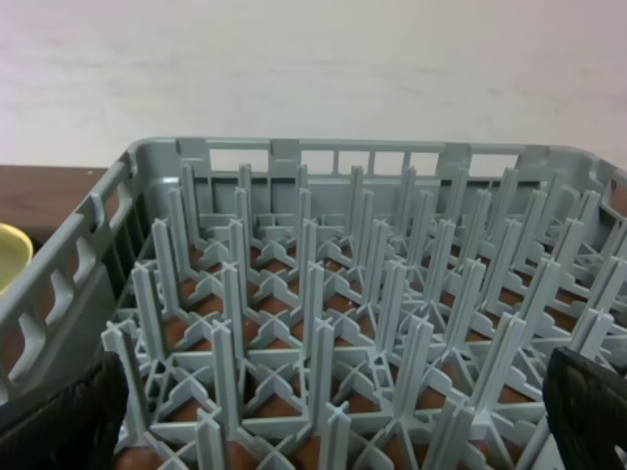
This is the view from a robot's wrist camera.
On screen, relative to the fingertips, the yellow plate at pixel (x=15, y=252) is higher.
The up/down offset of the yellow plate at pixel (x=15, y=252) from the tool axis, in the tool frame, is 10.5 centimetres down.
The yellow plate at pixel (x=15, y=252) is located 40.7 centimetres from the end effector's fingertips.
